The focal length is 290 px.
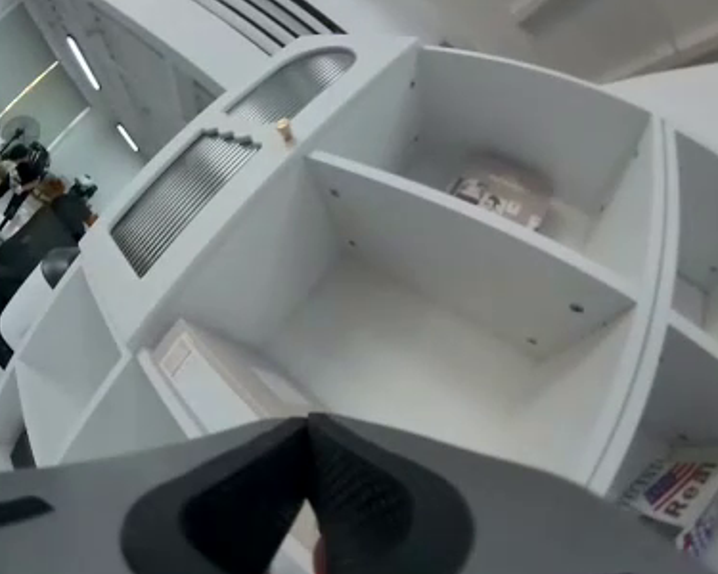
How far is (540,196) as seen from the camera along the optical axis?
1.526ft

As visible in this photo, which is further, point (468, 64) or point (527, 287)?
point (468, 64)

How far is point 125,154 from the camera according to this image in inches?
164.98

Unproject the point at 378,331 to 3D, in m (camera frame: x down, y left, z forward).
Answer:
(0.073, -0.032, 0.473)

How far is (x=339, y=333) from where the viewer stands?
0.482m

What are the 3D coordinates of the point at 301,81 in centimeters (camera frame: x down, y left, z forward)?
(-35.0, 8.7, 41.5)

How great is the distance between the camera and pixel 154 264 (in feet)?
0.952

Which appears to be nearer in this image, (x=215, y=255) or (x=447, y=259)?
(x=215, y=255)

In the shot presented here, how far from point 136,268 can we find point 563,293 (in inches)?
19.09

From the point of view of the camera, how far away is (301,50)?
0.469 metres

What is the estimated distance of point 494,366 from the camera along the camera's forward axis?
42.1 centimetres

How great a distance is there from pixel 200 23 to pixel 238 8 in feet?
1.652

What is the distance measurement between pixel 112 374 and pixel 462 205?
0.425m

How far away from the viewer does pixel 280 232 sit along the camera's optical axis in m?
0.372

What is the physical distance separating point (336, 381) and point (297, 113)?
41.0cm

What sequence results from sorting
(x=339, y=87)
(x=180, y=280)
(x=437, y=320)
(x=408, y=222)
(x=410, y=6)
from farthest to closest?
(x=410, y=6) → (x=437, y=320) → (x=339, y=87) → (x=408, y=222) → (x=180, y=280)

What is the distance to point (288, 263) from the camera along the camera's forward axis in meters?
0.418

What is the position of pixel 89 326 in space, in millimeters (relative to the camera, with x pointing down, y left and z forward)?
(85, 506, 406)

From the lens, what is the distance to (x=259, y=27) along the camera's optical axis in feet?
5.823

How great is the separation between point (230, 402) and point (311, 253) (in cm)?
27.9

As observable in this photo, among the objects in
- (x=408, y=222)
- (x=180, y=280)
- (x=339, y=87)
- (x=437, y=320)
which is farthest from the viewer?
(x=437, y=320)

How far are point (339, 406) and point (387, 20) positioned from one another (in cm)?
359.9

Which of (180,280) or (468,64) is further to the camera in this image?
(468,64)
